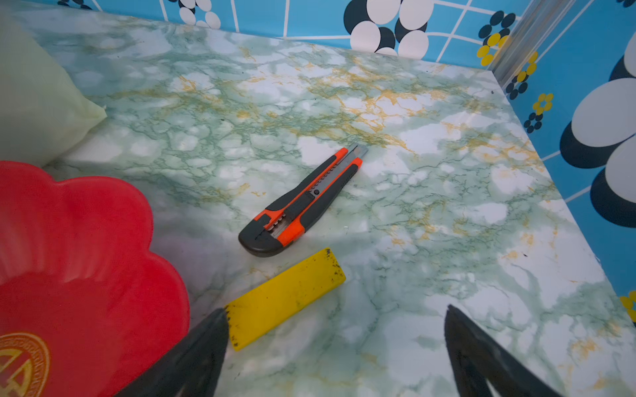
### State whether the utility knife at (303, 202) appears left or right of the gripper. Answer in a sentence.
It's left for the utility knife at (303, 202).

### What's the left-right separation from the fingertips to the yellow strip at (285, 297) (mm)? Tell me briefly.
About 36 millimeters to the left, I think.

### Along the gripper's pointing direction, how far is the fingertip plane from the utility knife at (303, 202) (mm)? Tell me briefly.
Roughly 117 millimeters.

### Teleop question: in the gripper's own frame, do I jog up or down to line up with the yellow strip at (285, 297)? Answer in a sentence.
It's down.

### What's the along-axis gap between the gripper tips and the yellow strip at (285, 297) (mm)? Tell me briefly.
Around 55 millimeters to go.

